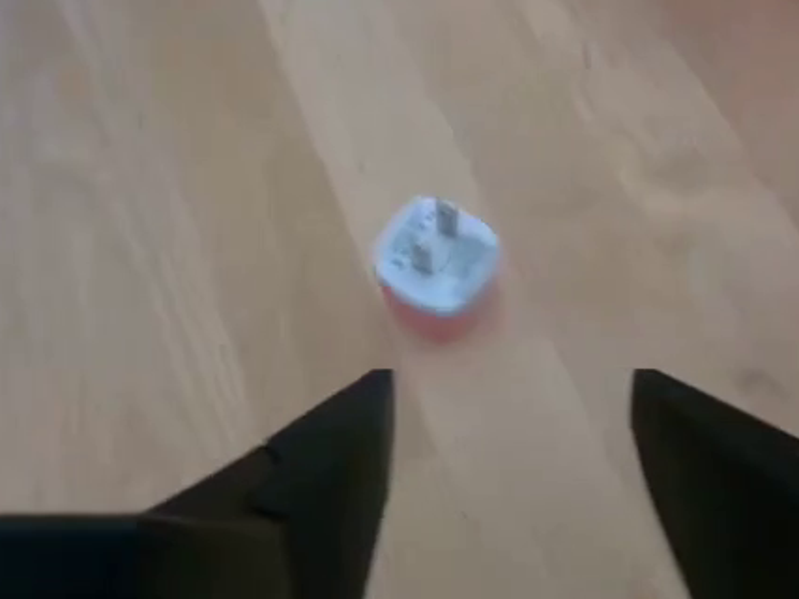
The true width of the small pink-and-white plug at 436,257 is 32 mm.
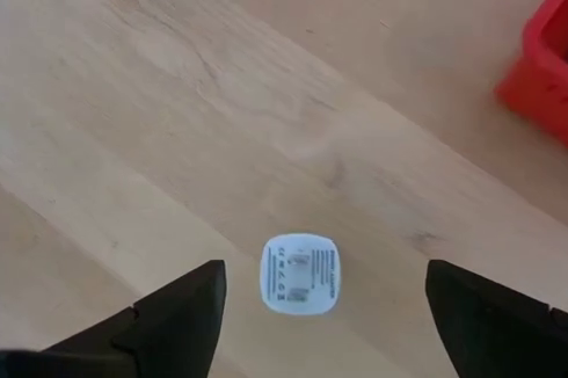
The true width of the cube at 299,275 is 28 mm.
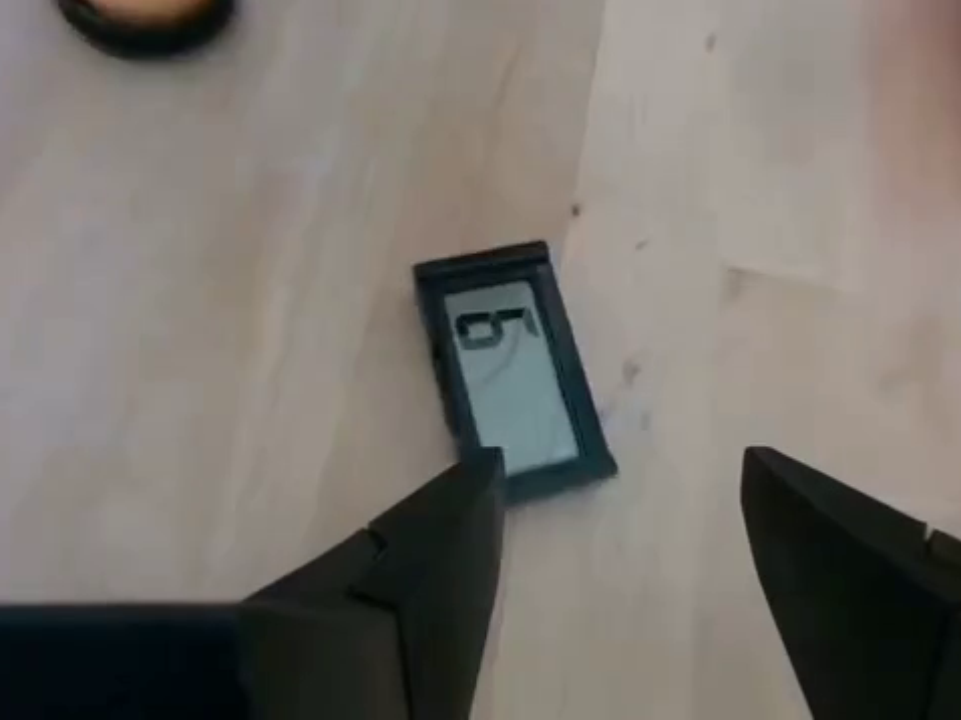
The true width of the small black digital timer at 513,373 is 35 mm.
